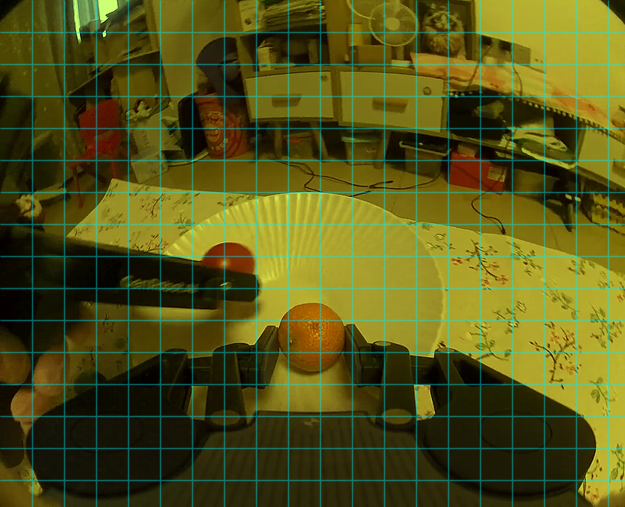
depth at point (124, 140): 53.0 in
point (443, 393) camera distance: 2.7 in
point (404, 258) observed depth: 7.8 in
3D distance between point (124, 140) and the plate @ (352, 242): 68.6 in
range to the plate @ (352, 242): 9.1 in
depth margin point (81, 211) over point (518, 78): 22.5 in
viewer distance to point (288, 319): 5.6 in
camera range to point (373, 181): 40.3 in
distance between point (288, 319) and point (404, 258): 4.0 in
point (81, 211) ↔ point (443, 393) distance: 69.0 in
